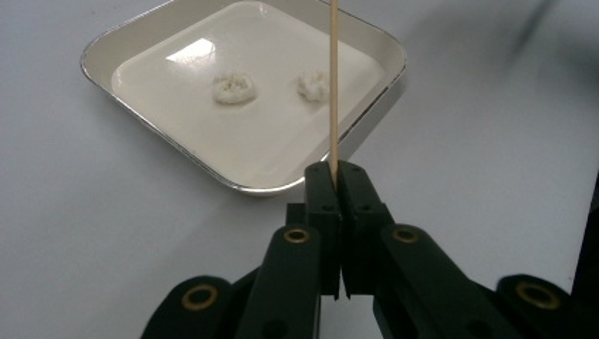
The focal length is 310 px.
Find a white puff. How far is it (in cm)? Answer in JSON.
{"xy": [233, 88], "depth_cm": 17.2}
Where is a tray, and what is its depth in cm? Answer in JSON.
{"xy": [154, 61], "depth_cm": 19.3}
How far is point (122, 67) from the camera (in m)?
0.187
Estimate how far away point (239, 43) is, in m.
0.210
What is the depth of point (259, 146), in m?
0.164
